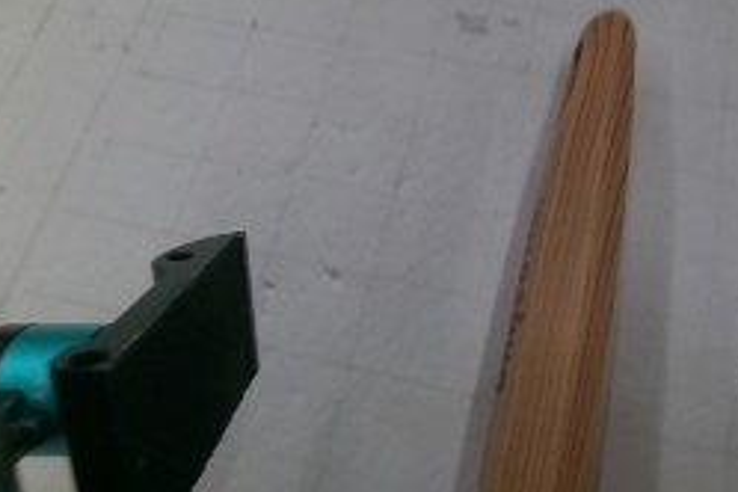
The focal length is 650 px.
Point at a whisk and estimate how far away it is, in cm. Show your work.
Position in the image: (558, 312)
Edge pixels: (517, 295), (613, 312)
Apparent size = sqrt((613 - 517)^2 + (312 - 295)^2) = 97 px
True size ≈ 1.8 cm
Depth = focal length * true size / apparent size = 650 * 1.8 / 97 = 12.1 cm
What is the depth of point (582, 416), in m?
0.107
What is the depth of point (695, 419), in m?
0.125
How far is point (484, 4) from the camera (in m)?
0.166
